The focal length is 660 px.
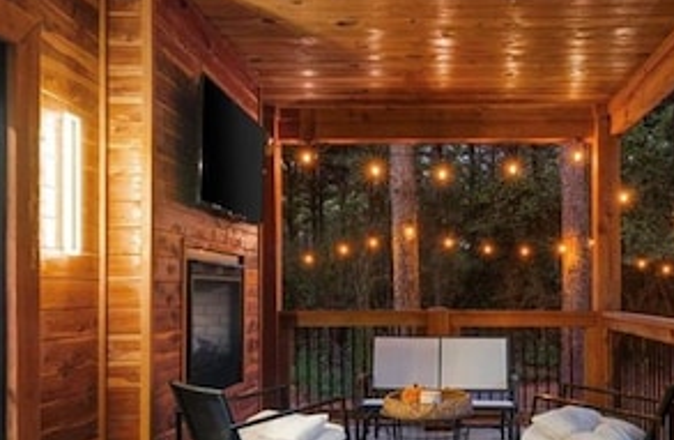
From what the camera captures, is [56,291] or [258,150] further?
[258,150]

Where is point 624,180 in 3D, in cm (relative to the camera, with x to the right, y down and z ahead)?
(577, -78, 1260)

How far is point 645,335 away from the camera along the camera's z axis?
13.7 feet

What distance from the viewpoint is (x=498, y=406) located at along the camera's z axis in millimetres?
4391

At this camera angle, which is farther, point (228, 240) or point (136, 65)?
point (228, 240)

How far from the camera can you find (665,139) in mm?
12542

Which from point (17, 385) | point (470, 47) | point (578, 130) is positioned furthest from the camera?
point (578, 130)

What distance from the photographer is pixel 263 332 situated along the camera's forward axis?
213 inches

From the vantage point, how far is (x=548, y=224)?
1274 cm

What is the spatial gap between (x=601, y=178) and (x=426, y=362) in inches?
85.3

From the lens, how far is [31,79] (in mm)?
2951

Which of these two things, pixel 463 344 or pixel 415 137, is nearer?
pixel 463 344

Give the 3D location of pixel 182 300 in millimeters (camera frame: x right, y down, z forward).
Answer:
(-824, 467, 3775)

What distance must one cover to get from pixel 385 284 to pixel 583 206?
5.58m

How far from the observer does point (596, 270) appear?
5.29 metres

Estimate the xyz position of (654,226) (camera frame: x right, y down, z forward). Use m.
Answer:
(6.18, 0.12, 12.04)

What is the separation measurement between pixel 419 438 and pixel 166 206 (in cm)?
279

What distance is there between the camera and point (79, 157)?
3303 mm

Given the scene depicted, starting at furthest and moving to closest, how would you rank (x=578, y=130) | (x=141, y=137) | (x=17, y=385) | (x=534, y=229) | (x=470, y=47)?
(x=534, y=229) → (x=578, y=130) → (x=470, y=47) → (x=141, y=137) → (x=17, y=385)

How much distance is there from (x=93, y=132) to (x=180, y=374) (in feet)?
4.29

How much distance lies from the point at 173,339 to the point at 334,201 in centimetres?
1043

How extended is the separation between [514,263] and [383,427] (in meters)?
8.07

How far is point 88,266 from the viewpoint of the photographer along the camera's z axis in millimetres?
3312
